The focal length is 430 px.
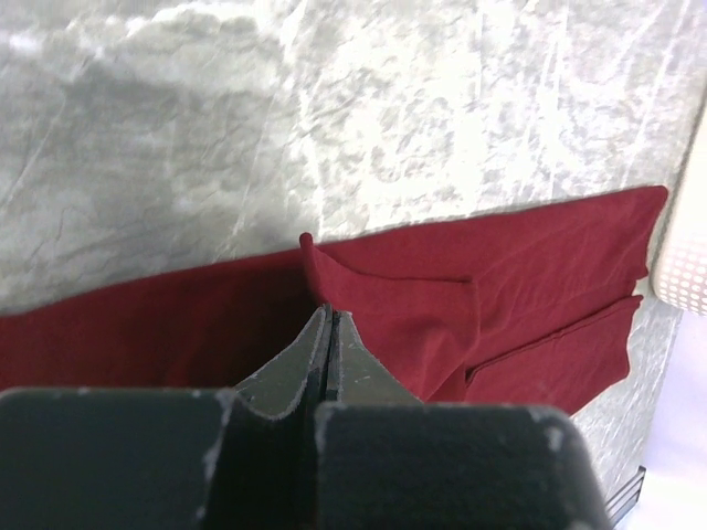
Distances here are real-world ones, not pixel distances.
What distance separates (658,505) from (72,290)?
1.035m

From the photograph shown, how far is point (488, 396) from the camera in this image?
0.371m

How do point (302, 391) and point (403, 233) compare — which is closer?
point (302, 391)

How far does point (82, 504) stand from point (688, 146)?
699mm

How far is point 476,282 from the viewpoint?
30.3 centimetres

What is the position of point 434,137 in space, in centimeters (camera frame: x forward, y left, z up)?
(26.2, -5.0, 7.9)

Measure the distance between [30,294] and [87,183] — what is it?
45 millimetres

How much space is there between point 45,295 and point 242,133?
100mm

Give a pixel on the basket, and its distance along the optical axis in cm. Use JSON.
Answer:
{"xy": [683, 265], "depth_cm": 52.9}

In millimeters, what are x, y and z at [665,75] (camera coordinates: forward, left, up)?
(448, -329, 202)

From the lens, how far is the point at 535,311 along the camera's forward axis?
0.387 meters

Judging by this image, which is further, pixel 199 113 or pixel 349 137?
pixel 349 137

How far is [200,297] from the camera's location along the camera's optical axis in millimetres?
189

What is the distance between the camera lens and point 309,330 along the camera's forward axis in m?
0.120

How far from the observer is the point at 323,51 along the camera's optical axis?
7.99 inches

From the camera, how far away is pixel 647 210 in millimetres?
477

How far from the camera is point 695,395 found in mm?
736

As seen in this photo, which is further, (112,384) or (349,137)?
(349,137)
